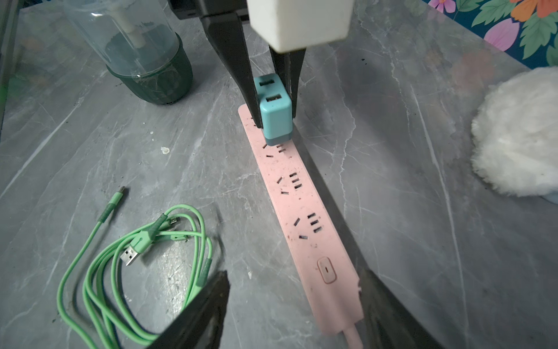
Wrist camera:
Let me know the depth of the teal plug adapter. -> 0.156m
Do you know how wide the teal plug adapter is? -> 0.025m
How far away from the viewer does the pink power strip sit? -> 0.176m
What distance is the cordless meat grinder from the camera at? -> 0.216m
